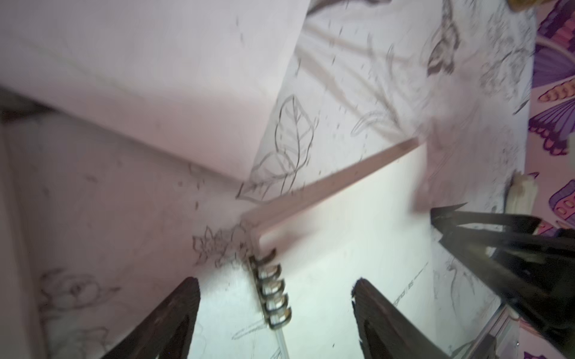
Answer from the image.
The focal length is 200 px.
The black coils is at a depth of 4.7 inches.
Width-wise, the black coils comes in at 0.7 inches.
